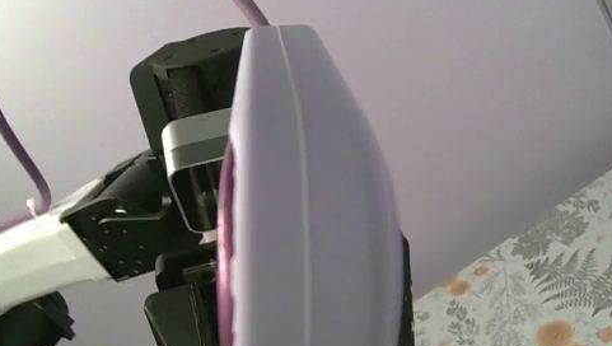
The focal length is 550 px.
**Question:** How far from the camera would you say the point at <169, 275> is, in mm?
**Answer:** 227 millimeters

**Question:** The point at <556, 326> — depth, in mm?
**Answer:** 623 millimeters

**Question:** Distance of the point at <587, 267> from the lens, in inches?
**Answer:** 26.4 inches

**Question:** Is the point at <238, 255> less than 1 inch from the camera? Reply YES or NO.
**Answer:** NO

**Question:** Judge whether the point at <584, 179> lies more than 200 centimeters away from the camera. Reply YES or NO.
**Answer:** NO

